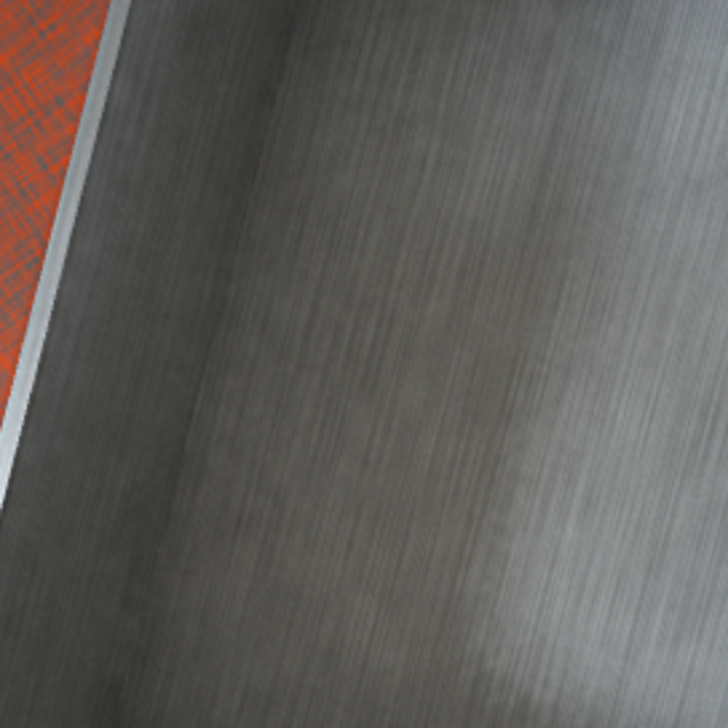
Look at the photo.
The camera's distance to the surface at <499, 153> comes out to 23 centimeters.
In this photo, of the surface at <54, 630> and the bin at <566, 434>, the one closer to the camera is the surface at <54, 630>.
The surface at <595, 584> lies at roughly 21 centimeters from the camera.
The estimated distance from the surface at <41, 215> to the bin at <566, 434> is 14 centimeters.
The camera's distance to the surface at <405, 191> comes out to 23 centimeters.
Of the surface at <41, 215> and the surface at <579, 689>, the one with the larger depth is the surface at <41, 215>.
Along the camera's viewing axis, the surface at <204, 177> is 20 centimeters out.
